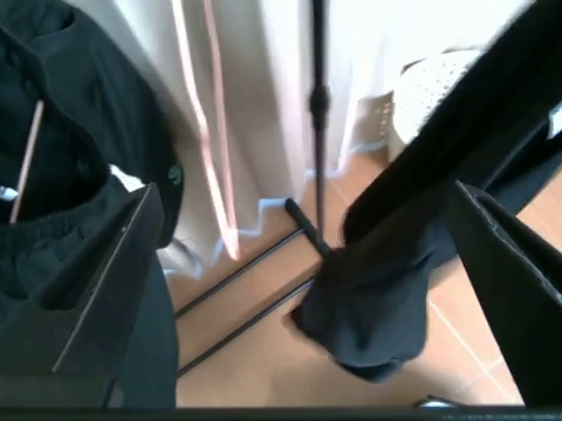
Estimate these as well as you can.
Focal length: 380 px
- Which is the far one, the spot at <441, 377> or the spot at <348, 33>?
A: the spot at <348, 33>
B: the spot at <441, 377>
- B: the spot at <441, 377>
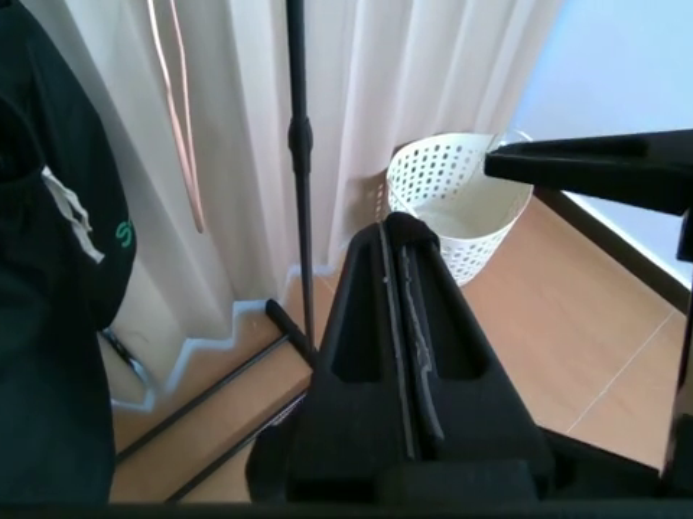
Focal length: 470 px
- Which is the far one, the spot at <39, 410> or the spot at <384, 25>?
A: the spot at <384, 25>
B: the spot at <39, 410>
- A: the spot at <384, 25>
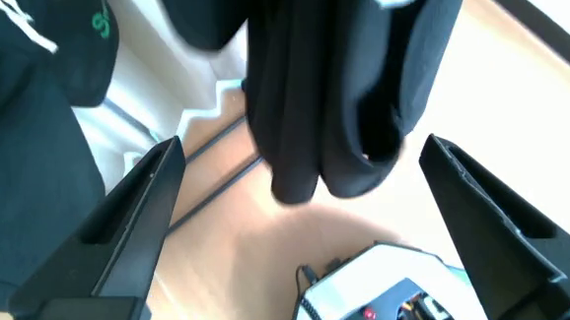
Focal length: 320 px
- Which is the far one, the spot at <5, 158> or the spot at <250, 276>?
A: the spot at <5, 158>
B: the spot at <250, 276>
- B: the spot at <250, 276>
